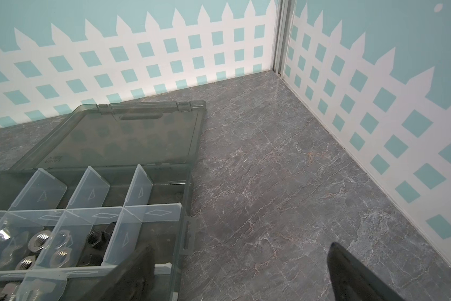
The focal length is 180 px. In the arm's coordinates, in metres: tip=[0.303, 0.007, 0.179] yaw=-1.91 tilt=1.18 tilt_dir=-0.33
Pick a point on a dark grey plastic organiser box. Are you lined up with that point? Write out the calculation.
Dark grey plastic organiser box: pixel (107, 171)
Spot straight below the gripper: (243, 293)
Offset right in the image ≈ -0.208 m
Offset up in the image ≈ 0.142 m
Image right, in the arm's axes = (cos(yaw), sin(yaw)) = (cos(-1.91), sin(-1.91)) = (-0.333, -0.943)
Image up, in the arm's axes = (-sin(yaw), cos(yaw)) = (0.943, -0.333)
Move = offset right * image right + offset up * image up = -0.208 * (-0.333, -0.943) + 0.142 * (0.943, -0.333) = (0.203, 0.149) m
Goal = tip + move = (0.303, 0.007) + (0.203, 0.149) = (0.506, 0.156) m
Distance to move = sqrt(0.203^2 + 0.149^2) = 0.252 m
Lined up (within 0.02 m)? 0.252 >= 0.02, so no
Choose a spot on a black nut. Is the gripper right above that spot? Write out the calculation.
Black nut: pixel (89, 260)
Spot straight below the gripper: (243, 293)
Offset right in the image ≈ -0.209 m
Offset up in the image ≈ 0.036 m
Image right, in the arm's axes = (cos(yaw), sin(yaw)) = (cos(-1.91), sin(-1.91)) = (-0.333, -0.943)
Image up, in the arm's axes = (-sin(yaw), cos(yaw)) = (0.943, -0.333)
Move = offset right * image right + offset up * image up = -0.209 * (-0.333, -0.943) + 0.036 * (0.943, -0.333) = (0.104, 0.185) m
Goal = tip + move = (0.303, 0.007) + (0.104, 0.185) = (0.407, 0.192) m
Distance to move = sqrt(0.104^2 + 0.185^2) = 0.212 m
Lined up (within 0.02 m)? 0.212 >= 0.02, so no
